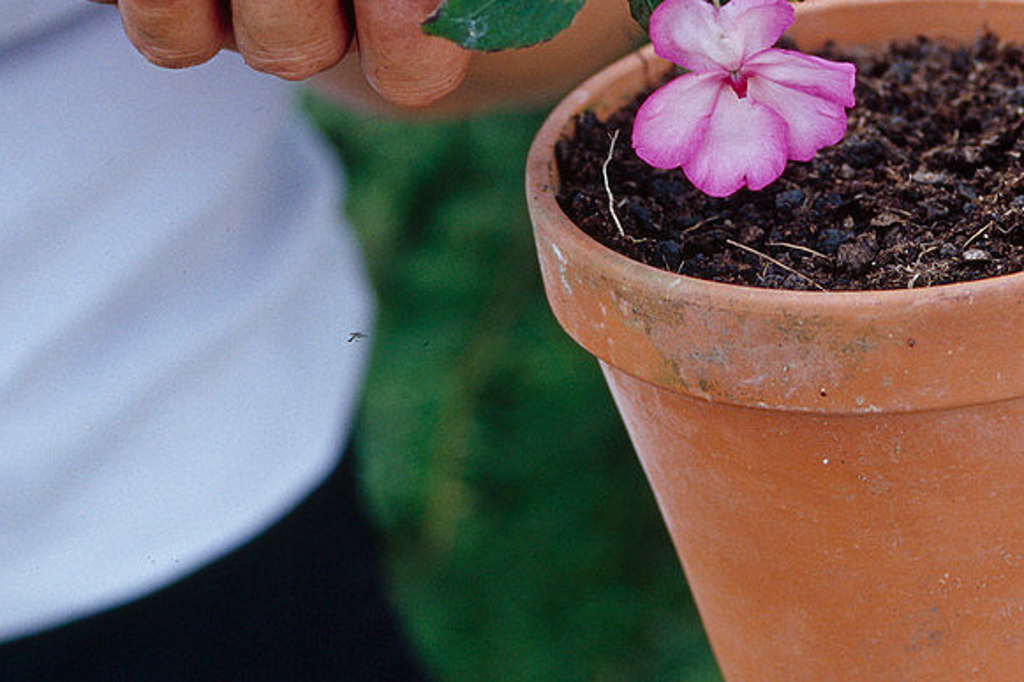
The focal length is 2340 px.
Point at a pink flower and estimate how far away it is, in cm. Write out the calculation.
Pixel: (739, 94)
Edges: (652, 46), (845, 127)
Apparent span = sqrt((845 - 652)**2 + (127 - 46)**2) = 209 px
True span ~ 3.9 cm
Distance = focal length * true span / apparent span = 2340 * 3.9 / 209 = 43.7 cm
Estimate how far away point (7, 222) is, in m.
0.580
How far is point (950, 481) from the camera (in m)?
0.427
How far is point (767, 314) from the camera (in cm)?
41.5
